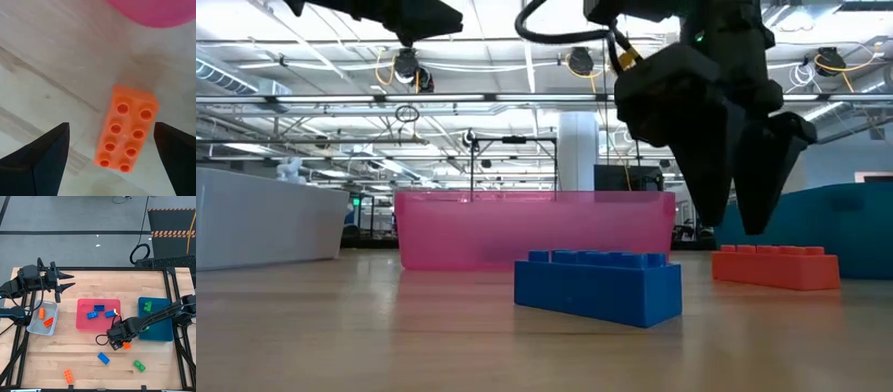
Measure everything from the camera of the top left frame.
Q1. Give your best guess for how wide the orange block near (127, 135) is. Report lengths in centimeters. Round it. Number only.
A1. 3

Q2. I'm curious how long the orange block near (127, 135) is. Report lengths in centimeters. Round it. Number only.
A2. 6

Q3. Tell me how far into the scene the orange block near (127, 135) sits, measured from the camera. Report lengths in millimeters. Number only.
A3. 125

